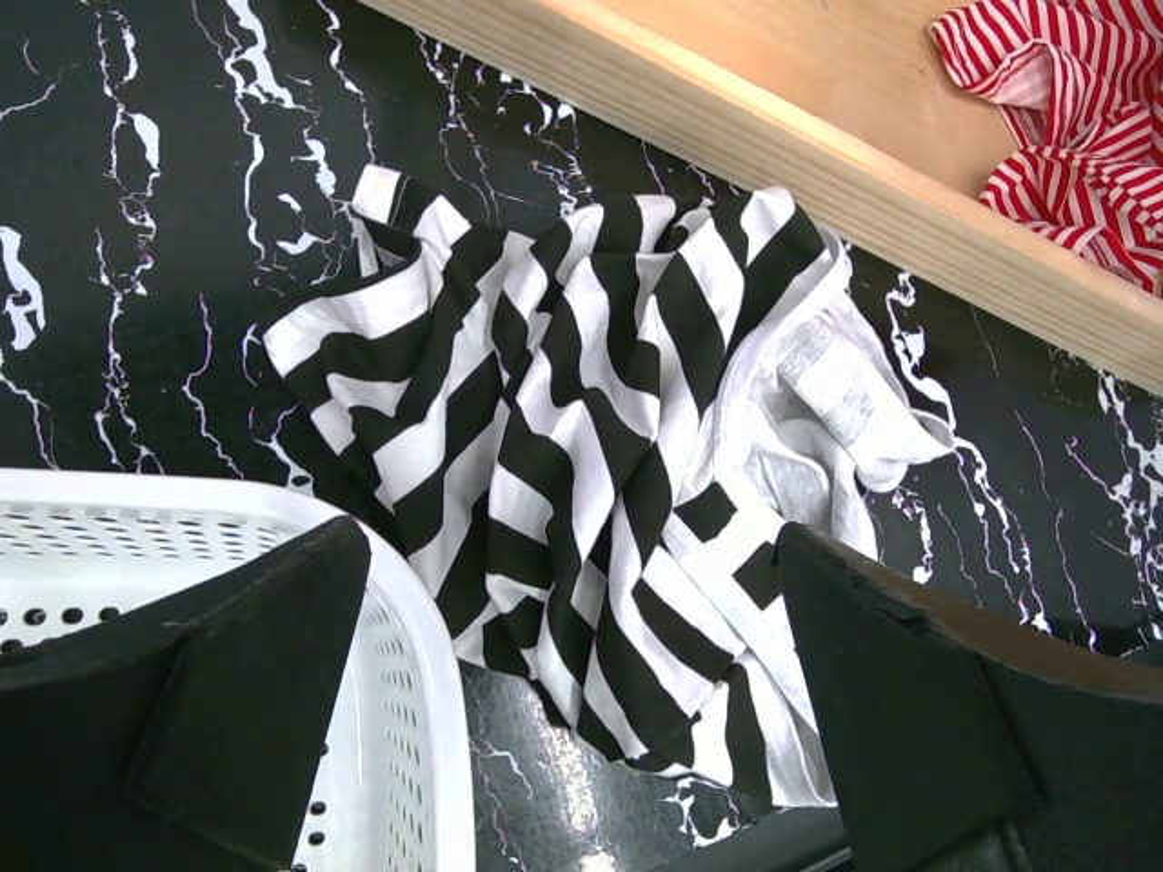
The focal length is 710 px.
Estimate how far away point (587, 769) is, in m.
0.30
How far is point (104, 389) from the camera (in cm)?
28.1
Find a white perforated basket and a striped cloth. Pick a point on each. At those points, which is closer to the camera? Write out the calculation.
White perforated basket: at (95, 544), depth ≈ 23.7 cm
Striped cloth: at (591, 413), depth ≈ 26.3 cm
Depths: 23.7 < 26.3
Answer: white perforated basket
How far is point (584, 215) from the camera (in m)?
0.30
